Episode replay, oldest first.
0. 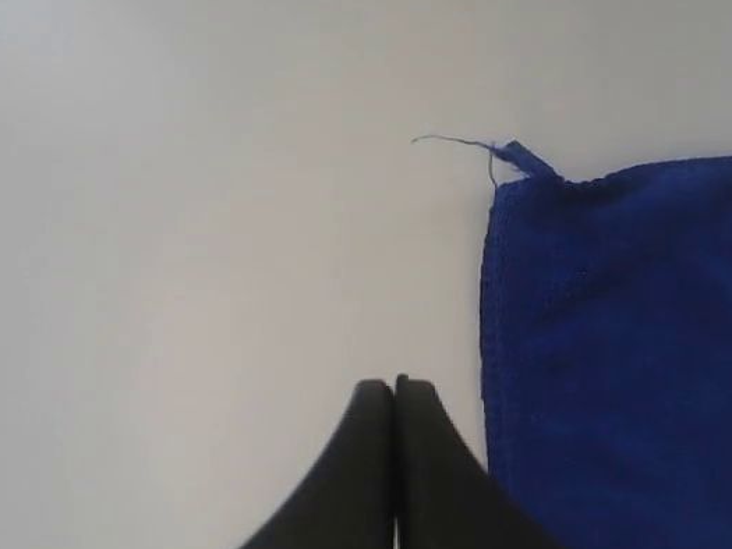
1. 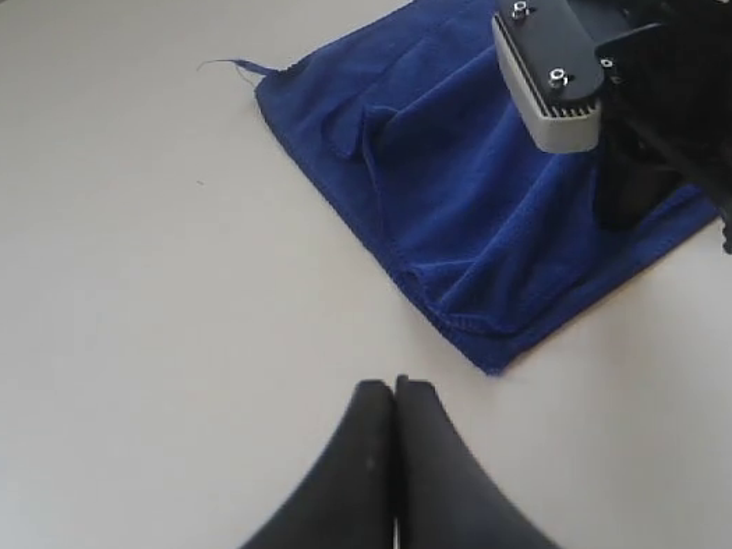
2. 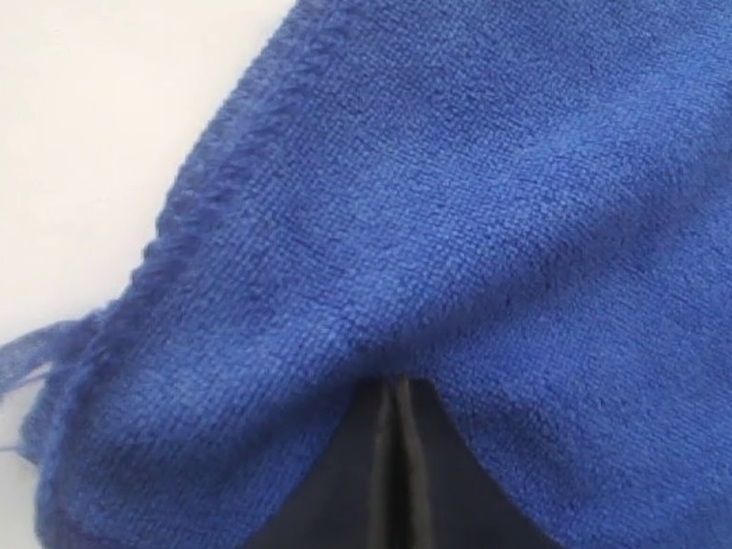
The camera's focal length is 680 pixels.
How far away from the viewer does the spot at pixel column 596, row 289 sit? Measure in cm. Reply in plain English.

It's 12.8 cm away.

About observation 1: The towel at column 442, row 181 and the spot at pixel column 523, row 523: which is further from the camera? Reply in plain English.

That would be the towel at column 442, row 181.

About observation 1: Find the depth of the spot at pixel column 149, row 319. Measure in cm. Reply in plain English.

Approximately 40.6 cm.

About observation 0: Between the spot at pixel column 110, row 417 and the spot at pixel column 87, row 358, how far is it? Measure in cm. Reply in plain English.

I get 2.3 cm.

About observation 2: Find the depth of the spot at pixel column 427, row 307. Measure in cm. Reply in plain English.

11.3 cm.

